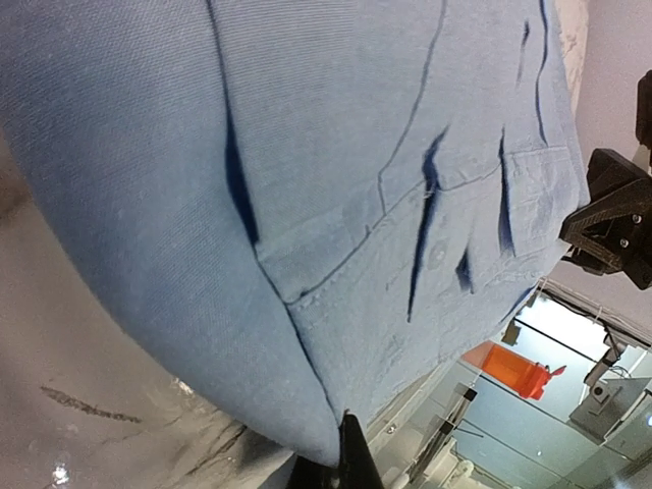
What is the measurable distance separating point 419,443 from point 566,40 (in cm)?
58.9

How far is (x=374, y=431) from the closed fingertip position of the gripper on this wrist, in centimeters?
16.4

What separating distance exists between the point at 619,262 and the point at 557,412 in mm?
3333

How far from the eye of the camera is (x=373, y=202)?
9.8cm

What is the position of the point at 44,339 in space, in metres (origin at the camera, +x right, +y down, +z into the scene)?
(-0.052, 0.016, 0.046)

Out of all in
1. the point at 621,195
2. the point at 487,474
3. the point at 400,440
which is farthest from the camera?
the point at 487,474

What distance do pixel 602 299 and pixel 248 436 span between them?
78.5 cm

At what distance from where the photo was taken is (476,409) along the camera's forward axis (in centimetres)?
319.6

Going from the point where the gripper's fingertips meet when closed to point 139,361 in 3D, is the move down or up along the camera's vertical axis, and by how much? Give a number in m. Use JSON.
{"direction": "up", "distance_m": 0.029}

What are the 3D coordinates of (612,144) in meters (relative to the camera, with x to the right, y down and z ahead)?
(0.521, -0.199, 0.470)

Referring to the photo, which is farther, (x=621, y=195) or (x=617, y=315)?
(x=617, y=315)

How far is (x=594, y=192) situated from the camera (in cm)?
17.9

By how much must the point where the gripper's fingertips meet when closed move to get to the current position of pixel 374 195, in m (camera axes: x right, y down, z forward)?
(0.011, -0.069, 0.005)

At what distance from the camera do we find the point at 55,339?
0.05 metres

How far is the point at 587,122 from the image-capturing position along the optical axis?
48.6 centimetres

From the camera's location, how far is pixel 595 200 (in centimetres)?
17.4

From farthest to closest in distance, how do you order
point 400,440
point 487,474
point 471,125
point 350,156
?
point 487,474 > point 400,440 > point 471,125 > point 350,156

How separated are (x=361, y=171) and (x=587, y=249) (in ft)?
0.61

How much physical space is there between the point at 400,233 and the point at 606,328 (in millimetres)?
777

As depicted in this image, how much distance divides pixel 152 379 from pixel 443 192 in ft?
0.35

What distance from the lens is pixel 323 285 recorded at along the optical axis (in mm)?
91

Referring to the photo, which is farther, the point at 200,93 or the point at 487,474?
the point at 487,474

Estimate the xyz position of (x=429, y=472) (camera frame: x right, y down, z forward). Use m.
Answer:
(0.260, 0.590, 0.766)

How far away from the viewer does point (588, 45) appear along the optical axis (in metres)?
0.41

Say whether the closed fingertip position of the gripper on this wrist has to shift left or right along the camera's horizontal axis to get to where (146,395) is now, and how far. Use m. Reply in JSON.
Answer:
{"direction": "left", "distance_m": 0.045}

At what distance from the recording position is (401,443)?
0.35 metres

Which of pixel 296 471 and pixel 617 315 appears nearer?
pixel 296 471
